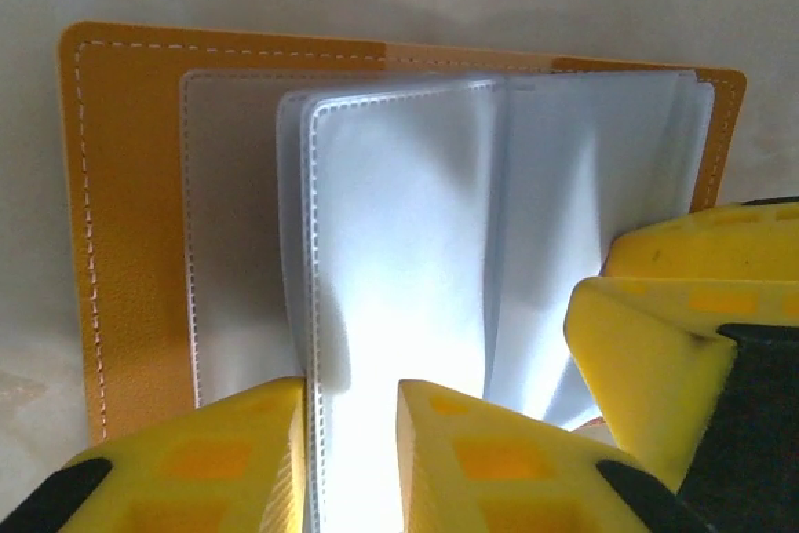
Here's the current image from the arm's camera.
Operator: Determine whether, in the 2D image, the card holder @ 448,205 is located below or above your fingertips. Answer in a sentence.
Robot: In the 2D image, the card holder @ 448,205 is above the fingertips.
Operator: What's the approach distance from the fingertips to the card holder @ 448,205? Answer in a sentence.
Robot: Projected onto the approach axis, the distance from the fingertips to the card holder @ 448,205 comes to 1.1 inches.
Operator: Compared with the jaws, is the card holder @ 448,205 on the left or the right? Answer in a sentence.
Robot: Relative to the gripper, the card holder @ 448,205 is on the right.
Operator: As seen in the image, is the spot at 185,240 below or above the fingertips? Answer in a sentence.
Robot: In the image, the spot at 185,240 is above the fingertips.
